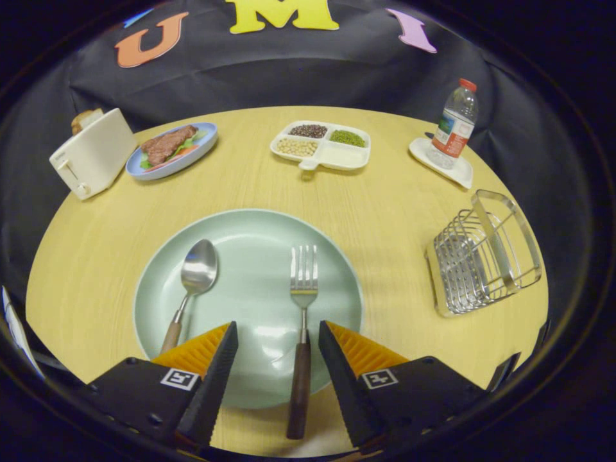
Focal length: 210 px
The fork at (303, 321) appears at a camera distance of 5.9 in.
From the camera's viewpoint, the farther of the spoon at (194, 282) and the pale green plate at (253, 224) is the pale green plate.
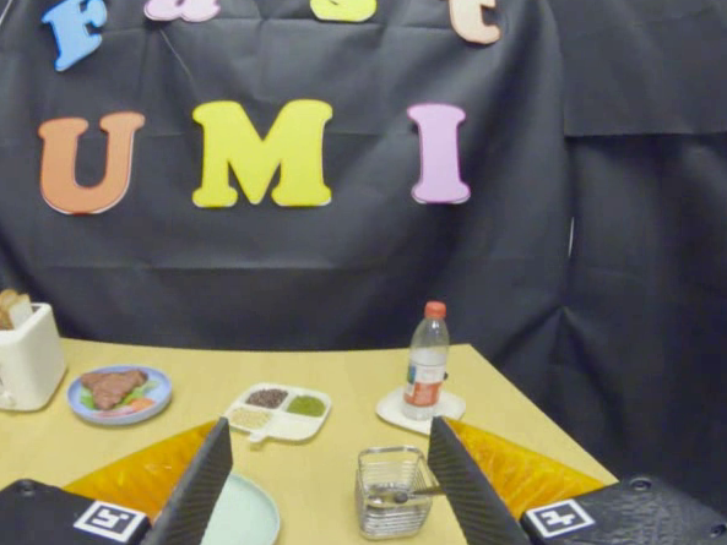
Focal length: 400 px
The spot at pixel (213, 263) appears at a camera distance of 37.9 in.
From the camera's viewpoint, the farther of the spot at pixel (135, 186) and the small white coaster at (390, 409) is the spot at pixel (135, 186).
